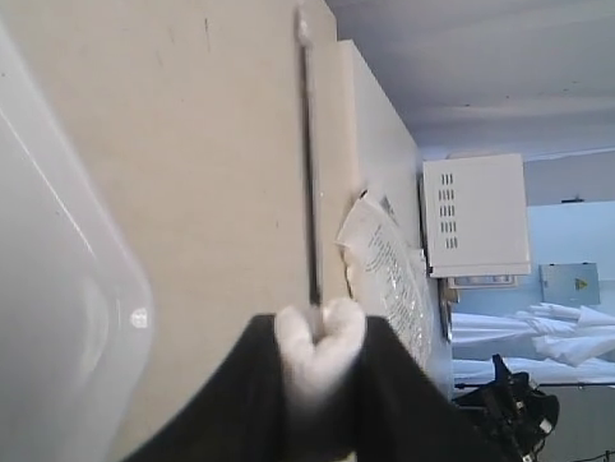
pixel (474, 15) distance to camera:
1133 millimetres.
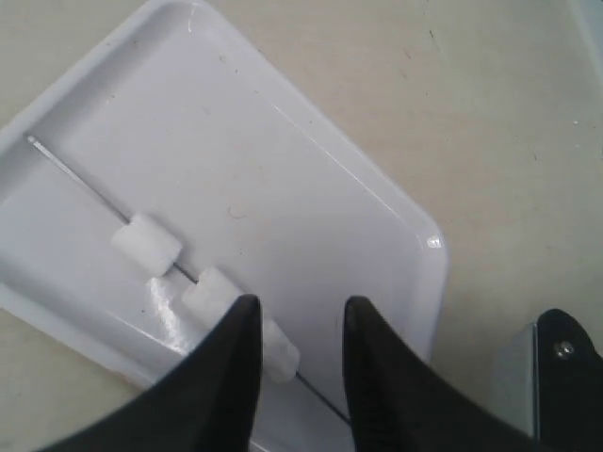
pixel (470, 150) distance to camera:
431 millimetres.
